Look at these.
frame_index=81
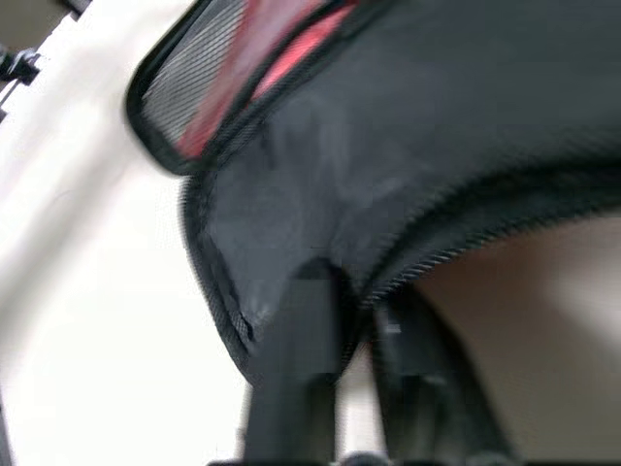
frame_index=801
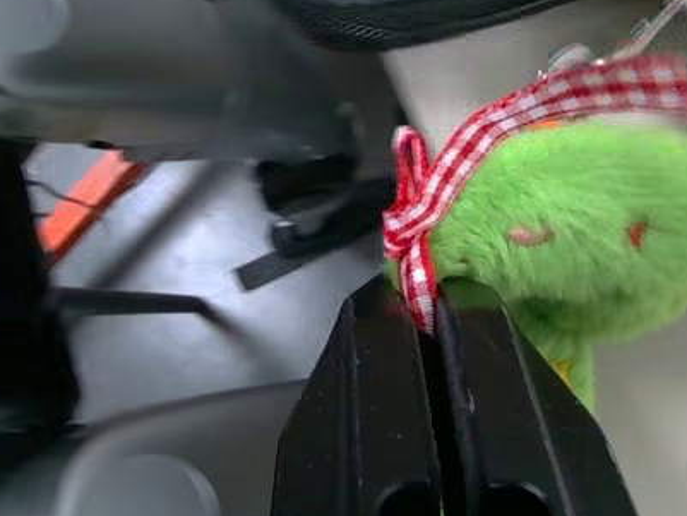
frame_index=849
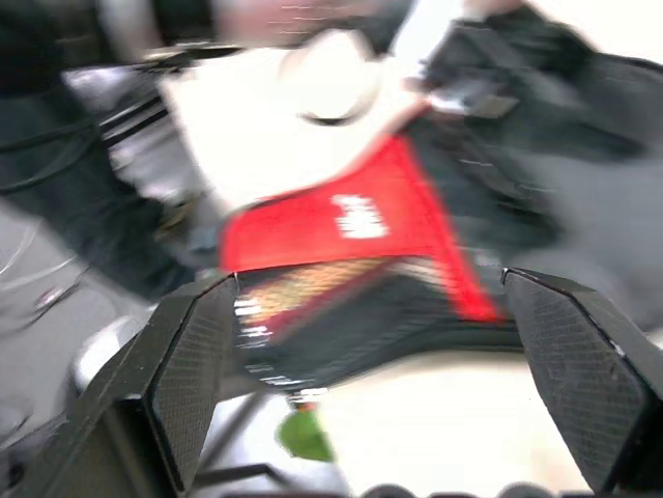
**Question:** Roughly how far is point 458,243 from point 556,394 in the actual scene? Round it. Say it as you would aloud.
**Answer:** Fifteen centimetres.

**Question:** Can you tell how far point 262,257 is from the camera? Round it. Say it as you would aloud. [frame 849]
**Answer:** Twenty-four centimetres.

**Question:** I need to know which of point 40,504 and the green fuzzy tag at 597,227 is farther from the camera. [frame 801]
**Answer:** Point 40,504.

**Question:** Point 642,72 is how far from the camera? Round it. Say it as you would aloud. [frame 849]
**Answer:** Twenty-four centimetres.

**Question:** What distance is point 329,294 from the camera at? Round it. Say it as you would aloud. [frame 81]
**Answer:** Seven centimetres.

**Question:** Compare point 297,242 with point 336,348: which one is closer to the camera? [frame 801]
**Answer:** Point 336,348.

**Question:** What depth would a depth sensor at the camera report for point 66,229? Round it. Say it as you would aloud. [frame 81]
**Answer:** Twenty-five centimetres.

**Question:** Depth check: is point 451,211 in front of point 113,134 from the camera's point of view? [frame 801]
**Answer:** Yes.

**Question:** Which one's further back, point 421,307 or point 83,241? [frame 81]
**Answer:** Point 83,241.

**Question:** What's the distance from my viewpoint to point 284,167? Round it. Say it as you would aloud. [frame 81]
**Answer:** Thirteen centimetres.

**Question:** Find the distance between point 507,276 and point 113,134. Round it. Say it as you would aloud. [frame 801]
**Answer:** Thirty-two centimetres.

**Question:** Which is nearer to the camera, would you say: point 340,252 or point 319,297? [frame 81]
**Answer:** Point 319,297.

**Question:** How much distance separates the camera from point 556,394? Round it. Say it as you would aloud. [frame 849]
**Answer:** Eight centimetres.

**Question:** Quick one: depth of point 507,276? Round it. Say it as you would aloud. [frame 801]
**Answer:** Nine centimetres.

